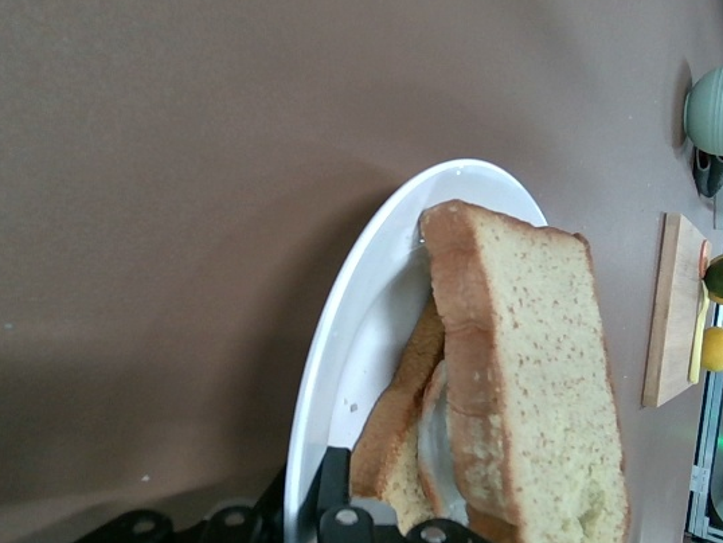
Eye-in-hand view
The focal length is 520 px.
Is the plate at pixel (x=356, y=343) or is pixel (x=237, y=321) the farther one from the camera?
plate at pixel (x=356, y=343)
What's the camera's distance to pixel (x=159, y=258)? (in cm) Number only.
13
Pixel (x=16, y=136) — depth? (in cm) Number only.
10
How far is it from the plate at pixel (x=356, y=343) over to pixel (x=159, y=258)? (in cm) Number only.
7
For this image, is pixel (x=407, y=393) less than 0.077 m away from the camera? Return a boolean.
False
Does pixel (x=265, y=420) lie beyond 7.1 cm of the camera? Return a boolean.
True
